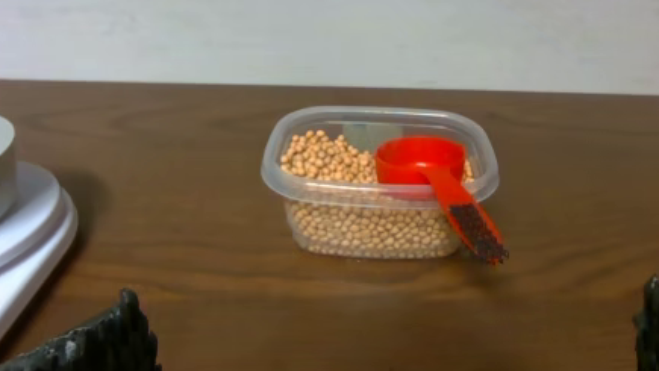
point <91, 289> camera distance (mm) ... 338
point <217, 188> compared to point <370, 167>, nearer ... point <370, 167>
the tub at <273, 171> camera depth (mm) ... 317
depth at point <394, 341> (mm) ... 293
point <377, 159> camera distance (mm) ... 347
